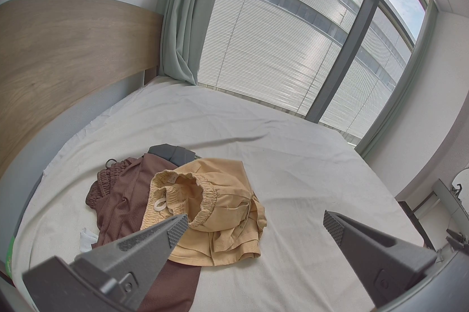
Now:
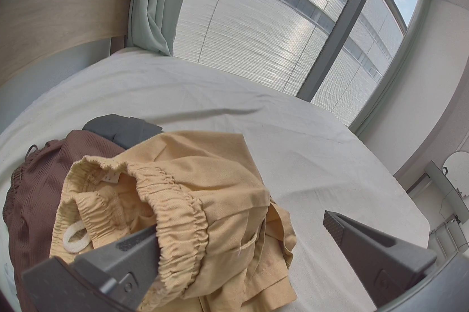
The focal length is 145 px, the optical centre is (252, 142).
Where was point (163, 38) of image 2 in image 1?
[190, 70]
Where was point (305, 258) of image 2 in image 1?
[275, 238]
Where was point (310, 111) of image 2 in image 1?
[314, 133]
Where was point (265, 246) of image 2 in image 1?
[247, 222]
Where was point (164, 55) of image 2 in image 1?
[190, 85]
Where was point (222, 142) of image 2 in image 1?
[229, 165]
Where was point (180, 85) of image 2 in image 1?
[204, 116]
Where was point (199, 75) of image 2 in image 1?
[219, 105]
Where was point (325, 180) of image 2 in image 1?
[306, 193]
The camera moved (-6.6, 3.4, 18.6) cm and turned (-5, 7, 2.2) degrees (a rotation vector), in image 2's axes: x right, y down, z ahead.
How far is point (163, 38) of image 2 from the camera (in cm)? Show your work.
Same point in image 1: (190, 70)
Lens distortion: too large to triangulate
Depth ≈ 69.6 cm
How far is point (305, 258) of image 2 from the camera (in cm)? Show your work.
Same point in image 1: (275, 238)
Lens distortion: too large to triangulate
Depth ≈ 20.5 cm
